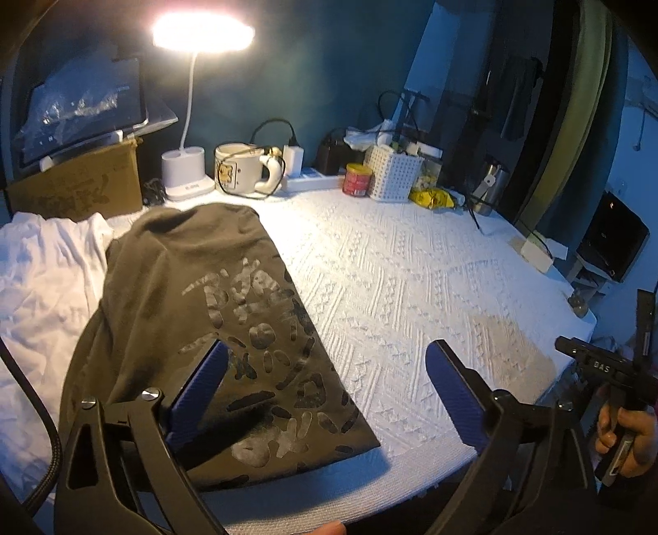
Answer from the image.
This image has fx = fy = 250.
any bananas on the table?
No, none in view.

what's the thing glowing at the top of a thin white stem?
It's a desk lamp that's switched on.

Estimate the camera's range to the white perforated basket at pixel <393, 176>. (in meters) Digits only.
0.495

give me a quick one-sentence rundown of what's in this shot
A dark olive printed garment lies on a table with a white textured cover, with a lit lamp, a mug and other small items along the back and black gripper jaws in the foreground.

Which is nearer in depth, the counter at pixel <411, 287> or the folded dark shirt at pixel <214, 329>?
folded dark shirt

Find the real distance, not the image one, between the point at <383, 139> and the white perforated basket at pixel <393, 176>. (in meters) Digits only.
0.086

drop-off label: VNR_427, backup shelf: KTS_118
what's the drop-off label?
The drop-off label is VNR_427.

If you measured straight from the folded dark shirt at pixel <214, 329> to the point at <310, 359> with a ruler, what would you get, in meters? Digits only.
0.093

